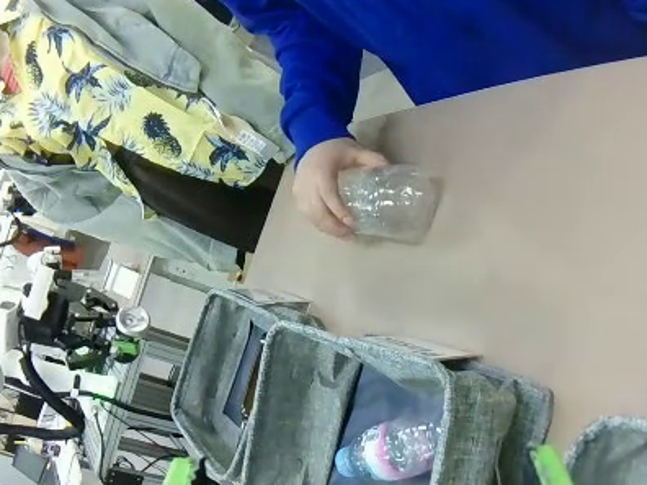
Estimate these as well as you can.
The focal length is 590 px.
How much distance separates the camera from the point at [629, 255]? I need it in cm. The camera is 41.3 cm from the point at [629, 255].
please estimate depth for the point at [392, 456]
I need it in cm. Somewhere near 49.8 cm.
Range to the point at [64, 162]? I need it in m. It's 1.156 m away.
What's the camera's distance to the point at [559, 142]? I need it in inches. I'd say 20.6 in.
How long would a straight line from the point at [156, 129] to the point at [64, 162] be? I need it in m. roughly 0.262 m
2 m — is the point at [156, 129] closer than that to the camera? Yes.
